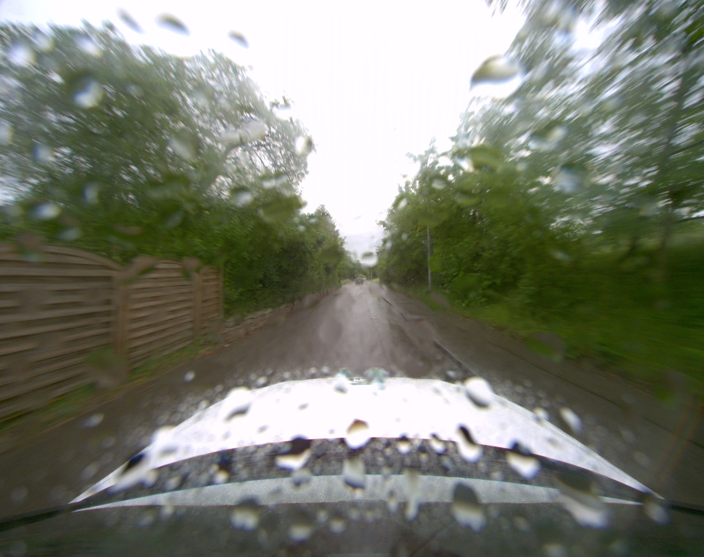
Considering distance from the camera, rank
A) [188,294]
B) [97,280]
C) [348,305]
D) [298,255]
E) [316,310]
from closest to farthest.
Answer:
1. [97,280]
2. [188,294]
3. [298,255]
4. [316,310]
5. [348,305]

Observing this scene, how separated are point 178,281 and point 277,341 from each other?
2.65 m

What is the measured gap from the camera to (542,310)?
5.25m

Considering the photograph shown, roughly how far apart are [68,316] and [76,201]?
778cm

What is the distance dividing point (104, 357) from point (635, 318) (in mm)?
7768

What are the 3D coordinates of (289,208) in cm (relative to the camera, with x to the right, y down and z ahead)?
(-190, -190, 738)

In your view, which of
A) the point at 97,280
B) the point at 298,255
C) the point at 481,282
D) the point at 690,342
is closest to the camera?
the point at 690,342

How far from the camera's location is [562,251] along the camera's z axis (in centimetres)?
605

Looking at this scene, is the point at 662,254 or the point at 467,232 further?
the point at 467,232

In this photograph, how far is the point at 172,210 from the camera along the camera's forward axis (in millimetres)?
6690

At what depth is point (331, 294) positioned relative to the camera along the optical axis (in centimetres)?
2658

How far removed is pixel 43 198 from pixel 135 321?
6.59 meters

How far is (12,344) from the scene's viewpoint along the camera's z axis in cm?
276

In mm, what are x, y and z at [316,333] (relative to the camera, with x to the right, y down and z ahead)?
(-1179, 1610, 7633)

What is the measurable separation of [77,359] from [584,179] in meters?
6.74

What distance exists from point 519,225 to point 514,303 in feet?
6.55

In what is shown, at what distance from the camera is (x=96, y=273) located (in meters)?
3.59

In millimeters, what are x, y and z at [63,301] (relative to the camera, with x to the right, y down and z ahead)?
(-3578, 290, 3213)

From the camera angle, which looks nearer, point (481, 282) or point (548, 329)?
point (548, 329)

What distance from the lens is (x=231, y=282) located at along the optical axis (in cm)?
722

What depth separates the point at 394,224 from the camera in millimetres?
18214

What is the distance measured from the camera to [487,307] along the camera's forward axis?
7460 mm

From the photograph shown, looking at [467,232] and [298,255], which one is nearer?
[467,232]
